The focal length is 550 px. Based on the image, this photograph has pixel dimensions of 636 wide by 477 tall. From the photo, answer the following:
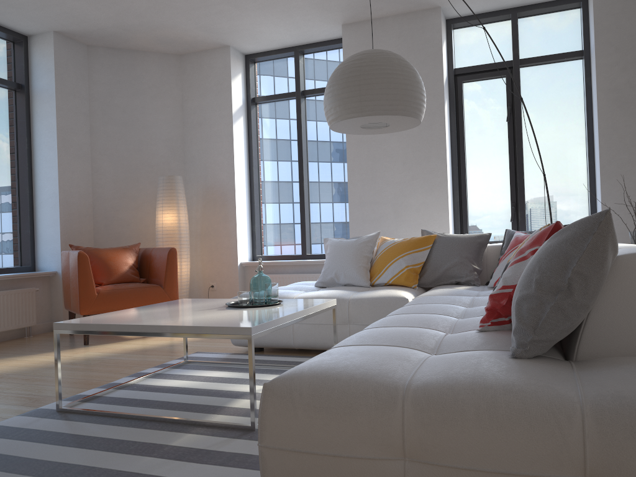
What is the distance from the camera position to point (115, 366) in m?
3.75

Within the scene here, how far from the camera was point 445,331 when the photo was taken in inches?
88.8

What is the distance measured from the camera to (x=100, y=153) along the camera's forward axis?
5947 mm

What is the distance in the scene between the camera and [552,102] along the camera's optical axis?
5351 millimetres

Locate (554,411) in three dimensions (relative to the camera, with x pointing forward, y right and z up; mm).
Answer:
(1272, 547, -399)

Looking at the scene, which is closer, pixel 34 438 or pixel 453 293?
pixel 34 438

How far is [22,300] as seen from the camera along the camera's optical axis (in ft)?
16.7

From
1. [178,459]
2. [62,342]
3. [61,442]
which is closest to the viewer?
[178,459]

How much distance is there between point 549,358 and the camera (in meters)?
1.62

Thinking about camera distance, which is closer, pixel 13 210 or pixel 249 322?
pixel 249 322

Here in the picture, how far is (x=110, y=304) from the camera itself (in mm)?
4707

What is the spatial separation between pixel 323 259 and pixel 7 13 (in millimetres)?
3796

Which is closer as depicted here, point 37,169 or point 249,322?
point 249,322

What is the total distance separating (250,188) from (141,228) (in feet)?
4.27

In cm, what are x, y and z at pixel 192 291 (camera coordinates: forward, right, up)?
(629, -144, -61)

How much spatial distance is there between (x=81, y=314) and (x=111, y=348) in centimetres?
43

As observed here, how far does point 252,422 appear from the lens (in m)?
2.31

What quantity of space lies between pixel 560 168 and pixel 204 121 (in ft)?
12.4

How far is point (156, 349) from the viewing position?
170 inches

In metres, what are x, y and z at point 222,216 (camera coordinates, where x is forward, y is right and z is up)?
(6.14, -1.07, 0.25)

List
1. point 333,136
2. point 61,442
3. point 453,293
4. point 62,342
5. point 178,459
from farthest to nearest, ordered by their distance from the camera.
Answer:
point 333,136
point 62,342
point 453,293
point 61,442
point 178,459

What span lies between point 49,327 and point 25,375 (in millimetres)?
2062

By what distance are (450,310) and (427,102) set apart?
309cm
